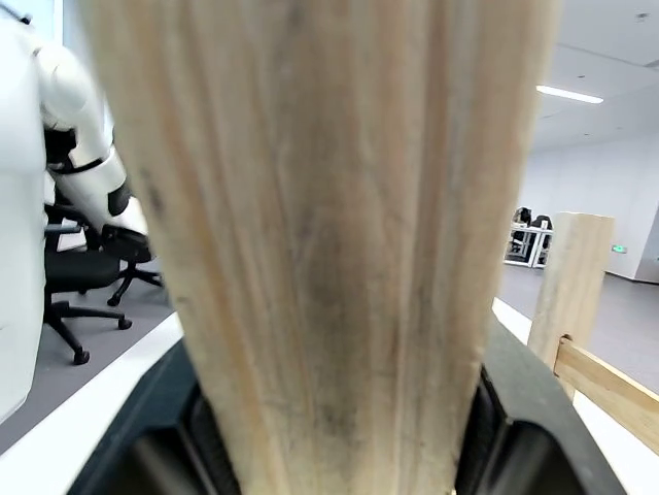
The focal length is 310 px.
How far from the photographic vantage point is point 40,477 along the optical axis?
228 mm

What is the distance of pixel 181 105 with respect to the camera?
4.9 centimetres

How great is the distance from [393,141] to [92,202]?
44.6cm

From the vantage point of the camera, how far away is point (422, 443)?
6.4 centimetres

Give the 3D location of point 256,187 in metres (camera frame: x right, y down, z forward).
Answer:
(-0.014, -0.013, 0.053)

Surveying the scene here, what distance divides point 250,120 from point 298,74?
0.40 inches

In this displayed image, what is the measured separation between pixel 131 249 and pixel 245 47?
453mm

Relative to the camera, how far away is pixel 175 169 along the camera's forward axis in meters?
0.052

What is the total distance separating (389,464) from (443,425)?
1.5 cm

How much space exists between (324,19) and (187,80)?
0.023 metres

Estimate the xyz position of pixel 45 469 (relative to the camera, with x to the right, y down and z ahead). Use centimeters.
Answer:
(-22.7, 15.9, 23.5)

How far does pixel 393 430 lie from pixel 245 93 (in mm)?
67

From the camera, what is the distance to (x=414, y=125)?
0.166 feet

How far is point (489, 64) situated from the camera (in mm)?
48

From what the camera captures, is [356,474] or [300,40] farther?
[356,474]

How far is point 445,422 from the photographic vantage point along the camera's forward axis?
0.205 ft

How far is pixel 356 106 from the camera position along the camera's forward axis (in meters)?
0.050

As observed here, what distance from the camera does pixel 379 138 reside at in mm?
51

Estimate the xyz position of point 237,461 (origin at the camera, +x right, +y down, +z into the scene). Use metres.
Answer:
(-0.022, 0.042, 0.066)
